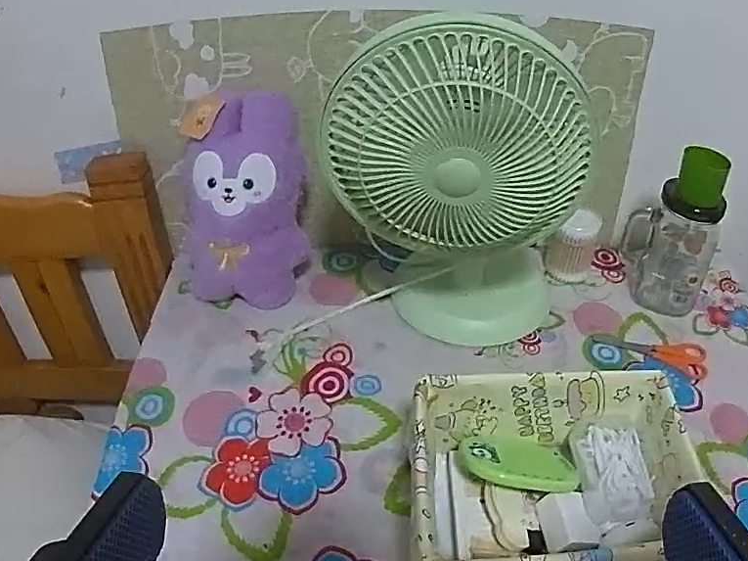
With a barrier placed midway between the green cap at 704,170 and the purple plush at 247,246, which side of it in the image, left or right, would the arm reach to grab the purple plush at 247,246? Left.
In 'the green desk fan at 460,122 is ___ the camera than the purple plush at 247,246', which phrase, farther from or closer to, would make the sentence wrong? Farther from.
Does a rightward nudge carry the green cap at 704,170 toward the centre or away from the centre of the image? Away from the centre.
If a hook dragged the yellow patterned box at 525,405 horizontally until it reached the nearer side edge of the picture, would it move right or left? Right.
If a robot that mixes up left and right were told to grab the one on the right in this view, which of the green desk fan at 460,122 or the purple plush at 247,246 would it grab? The purple plush.
